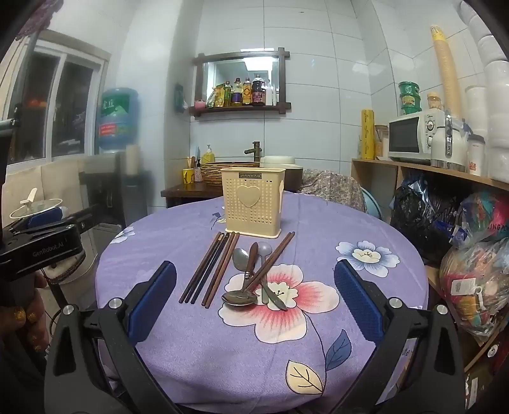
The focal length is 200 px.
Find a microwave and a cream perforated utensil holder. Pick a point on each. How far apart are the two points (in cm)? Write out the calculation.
Microwave: pixel (410, 132), depth ≈ 71.6 cm
Cream perforated utensil holder: pixel (251, 191), depth ≈ 43.1 cm
Difference in the image plane ≈ 87.8 cm
Depth difference = 71.6 − 43.1 = 28.5 cm
Distance = √(difference in the image plane² + depth difference²) = √(87.8² + 28.5²) = 92.3 cm
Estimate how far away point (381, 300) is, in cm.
6.5
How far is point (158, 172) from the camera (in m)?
1.12
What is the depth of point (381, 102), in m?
1.08
